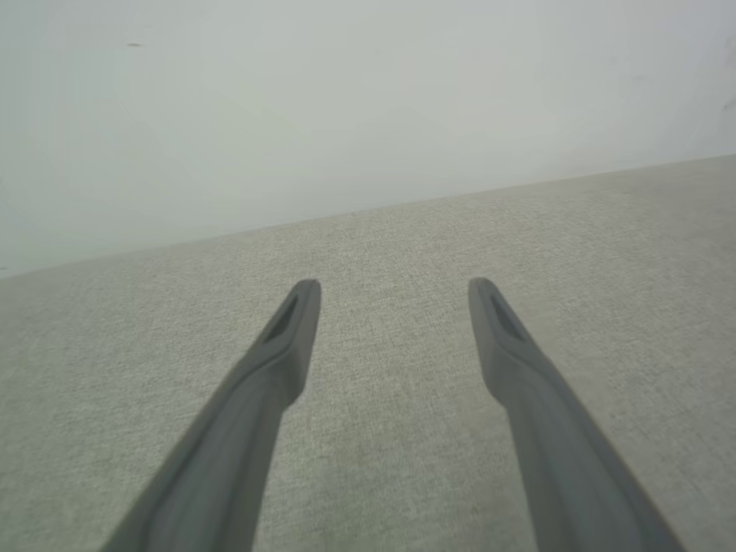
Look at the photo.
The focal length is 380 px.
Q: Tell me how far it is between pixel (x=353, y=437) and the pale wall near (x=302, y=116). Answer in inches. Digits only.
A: 16.3
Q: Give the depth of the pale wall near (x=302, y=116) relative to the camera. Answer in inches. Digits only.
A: 18.5
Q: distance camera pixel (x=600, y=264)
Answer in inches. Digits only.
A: 9.5
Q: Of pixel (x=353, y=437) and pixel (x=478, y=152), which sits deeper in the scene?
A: pixel (x=478, y=152)
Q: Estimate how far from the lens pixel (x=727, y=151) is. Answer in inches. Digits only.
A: 22.9
